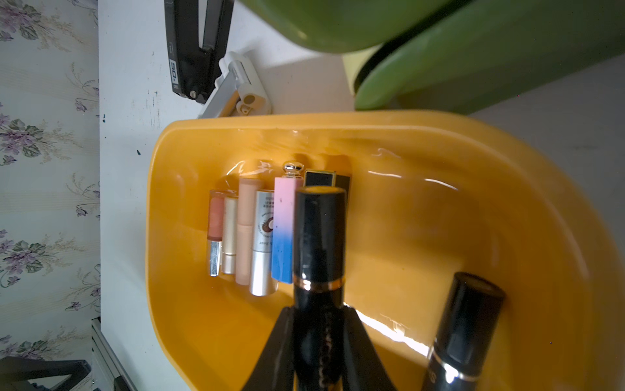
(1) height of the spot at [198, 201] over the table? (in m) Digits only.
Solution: 0.03
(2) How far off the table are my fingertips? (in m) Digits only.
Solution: 0.06
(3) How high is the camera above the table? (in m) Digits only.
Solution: 0.14
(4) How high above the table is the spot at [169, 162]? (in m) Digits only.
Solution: 0.06
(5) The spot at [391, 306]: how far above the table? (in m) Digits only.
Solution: 0.00
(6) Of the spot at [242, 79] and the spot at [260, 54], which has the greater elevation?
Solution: spot at [242, 79]
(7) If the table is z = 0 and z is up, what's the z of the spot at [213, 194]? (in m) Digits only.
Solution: 0.02
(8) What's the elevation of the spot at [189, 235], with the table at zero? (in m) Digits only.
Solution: 0.03
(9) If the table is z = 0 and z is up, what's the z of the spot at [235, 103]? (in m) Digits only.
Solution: 0.02
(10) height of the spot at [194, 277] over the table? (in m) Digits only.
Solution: 0.03
